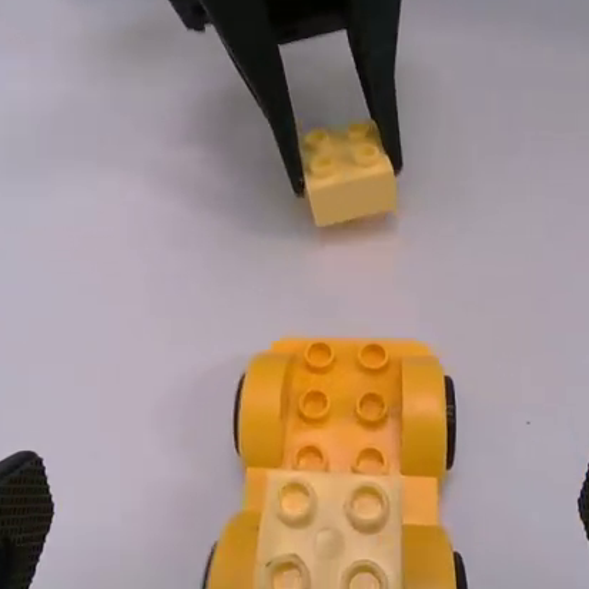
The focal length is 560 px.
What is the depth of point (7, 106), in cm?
31.1
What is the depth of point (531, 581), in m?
0.145
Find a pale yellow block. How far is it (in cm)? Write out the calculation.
Location: (328, 535)
Edge pixels: (258, 541), (401, 541)
Apparent size = 401 − 258 = 143 px
Actual size ≈ 3.1 cm
Distance = focal length × actual size / apparent size = 560 × 3.1 / 143 = 12.1 cm
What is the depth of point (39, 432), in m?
0.186
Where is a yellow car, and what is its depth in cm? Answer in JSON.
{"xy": [345, 425], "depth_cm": 15.5}
